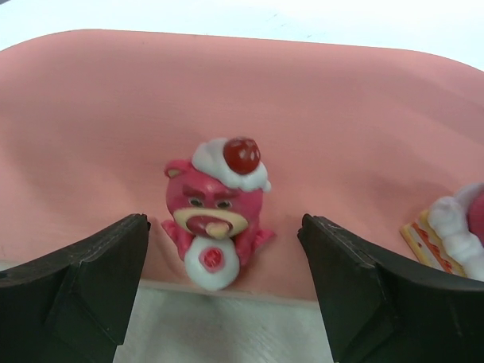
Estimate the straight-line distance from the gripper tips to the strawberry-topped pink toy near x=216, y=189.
46 millimeters.
